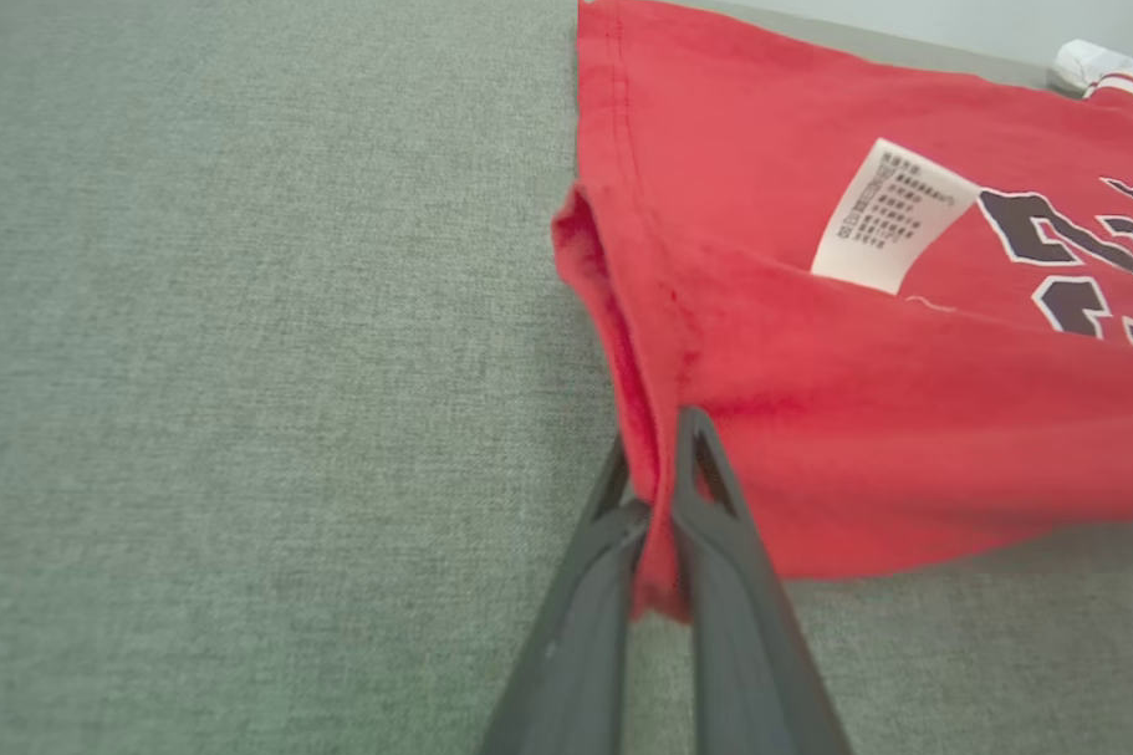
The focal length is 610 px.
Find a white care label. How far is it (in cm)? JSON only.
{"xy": [906, 199], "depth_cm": 14.2}
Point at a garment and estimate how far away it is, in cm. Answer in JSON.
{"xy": [938, 426], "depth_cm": 15.4}
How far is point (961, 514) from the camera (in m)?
0.14
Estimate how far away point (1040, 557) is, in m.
0.15
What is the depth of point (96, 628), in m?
0.10
